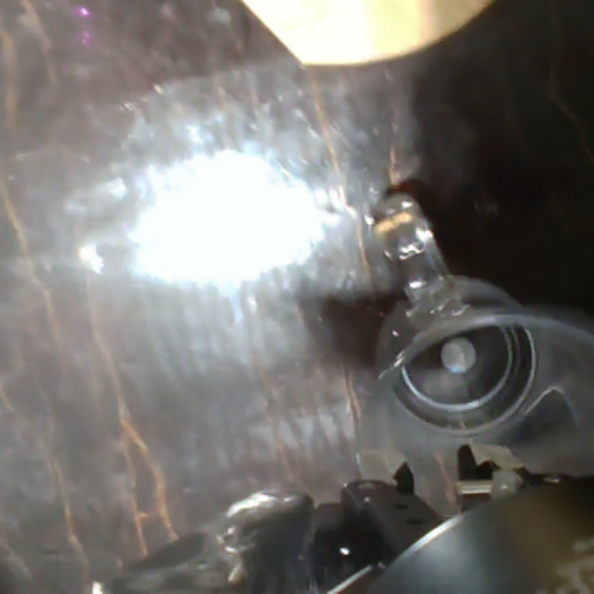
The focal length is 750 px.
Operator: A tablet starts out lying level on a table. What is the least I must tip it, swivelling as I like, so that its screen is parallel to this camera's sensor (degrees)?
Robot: 9
